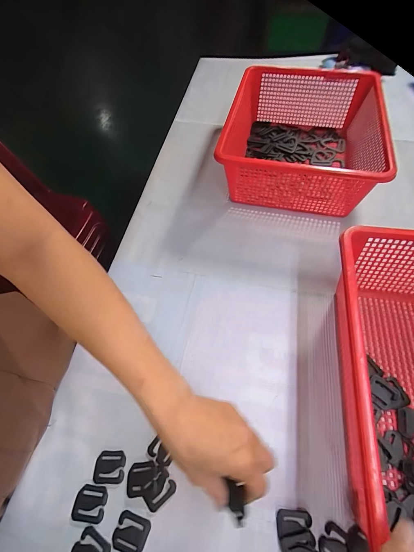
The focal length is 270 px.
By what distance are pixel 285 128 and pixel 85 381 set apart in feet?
2.380

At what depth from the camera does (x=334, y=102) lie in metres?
0.648

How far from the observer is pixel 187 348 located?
42.1cm

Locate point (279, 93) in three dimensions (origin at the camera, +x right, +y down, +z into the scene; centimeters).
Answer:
(17.9, -44.9, 66.5)

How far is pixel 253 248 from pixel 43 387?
398 millimetres

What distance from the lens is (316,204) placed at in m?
0.532

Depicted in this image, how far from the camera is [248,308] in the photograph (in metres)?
0.456

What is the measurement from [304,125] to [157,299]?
595 millimetres

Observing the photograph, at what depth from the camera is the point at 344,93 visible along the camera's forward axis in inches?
24.85

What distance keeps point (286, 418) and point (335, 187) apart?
0.386m

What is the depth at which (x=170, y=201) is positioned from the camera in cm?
59.5

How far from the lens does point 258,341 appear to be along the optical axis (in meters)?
0.427

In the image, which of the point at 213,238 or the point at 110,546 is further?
the point at 213,238

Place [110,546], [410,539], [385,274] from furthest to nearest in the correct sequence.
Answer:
[385,274] → [110,546] → [410,539]

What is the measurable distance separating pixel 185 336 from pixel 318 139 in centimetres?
57.7

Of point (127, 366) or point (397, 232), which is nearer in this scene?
point (127, 366)

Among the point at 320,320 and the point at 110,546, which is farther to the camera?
the point at 320,320

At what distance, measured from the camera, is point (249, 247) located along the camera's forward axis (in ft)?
1.727

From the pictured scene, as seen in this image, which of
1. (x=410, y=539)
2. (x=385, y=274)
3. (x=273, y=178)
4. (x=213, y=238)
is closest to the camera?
(x=410, y=539)

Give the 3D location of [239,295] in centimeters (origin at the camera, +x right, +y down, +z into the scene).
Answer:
(5.7, 3.5, 46.9)

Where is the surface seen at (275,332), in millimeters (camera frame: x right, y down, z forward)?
(110, 91, 434)

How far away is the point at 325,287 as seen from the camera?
464 millimetres

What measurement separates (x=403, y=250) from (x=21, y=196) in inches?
18.33
